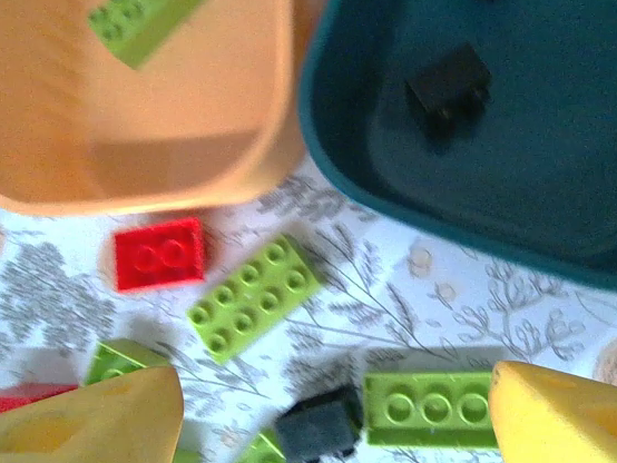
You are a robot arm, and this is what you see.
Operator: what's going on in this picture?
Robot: yellow gripper fingers are over a patterned surface with lime, red and black toy bricks on it, next to an orange container and a dark teal one.
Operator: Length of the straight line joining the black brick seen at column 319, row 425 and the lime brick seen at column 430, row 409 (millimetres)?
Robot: ~51 millimeters
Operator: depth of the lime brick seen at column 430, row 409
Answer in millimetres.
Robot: ~191 millimeters
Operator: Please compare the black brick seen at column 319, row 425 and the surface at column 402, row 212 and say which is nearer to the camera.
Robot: the surface at column 402, row 212
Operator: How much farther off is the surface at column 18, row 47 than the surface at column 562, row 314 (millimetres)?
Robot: ~42 millimeters
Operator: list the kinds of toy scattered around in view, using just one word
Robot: bricks
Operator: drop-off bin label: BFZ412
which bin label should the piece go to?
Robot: it should go to the bin labelled BFZ412.
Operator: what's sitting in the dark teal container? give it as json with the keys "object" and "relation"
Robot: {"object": "black brick", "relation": "in the dark teal container"}
